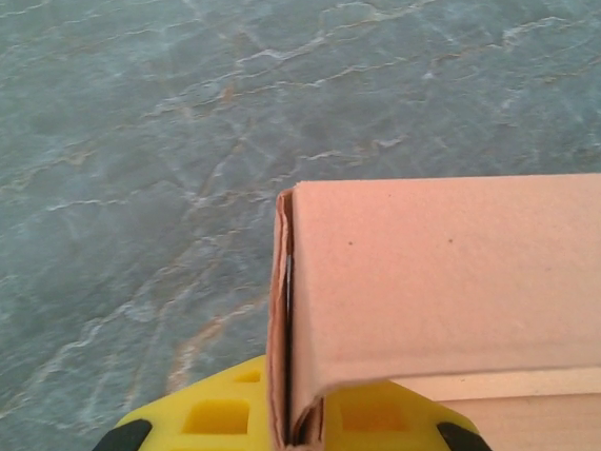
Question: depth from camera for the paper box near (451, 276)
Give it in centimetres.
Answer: 5.9 cm.

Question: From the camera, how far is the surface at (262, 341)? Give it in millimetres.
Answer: 149 mm.

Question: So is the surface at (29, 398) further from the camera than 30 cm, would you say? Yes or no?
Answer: No.

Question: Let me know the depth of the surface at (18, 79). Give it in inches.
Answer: 7.0 in.

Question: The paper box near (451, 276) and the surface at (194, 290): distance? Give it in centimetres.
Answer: 11.4 cm.

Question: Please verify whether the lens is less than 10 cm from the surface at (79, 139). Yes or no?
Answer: No.

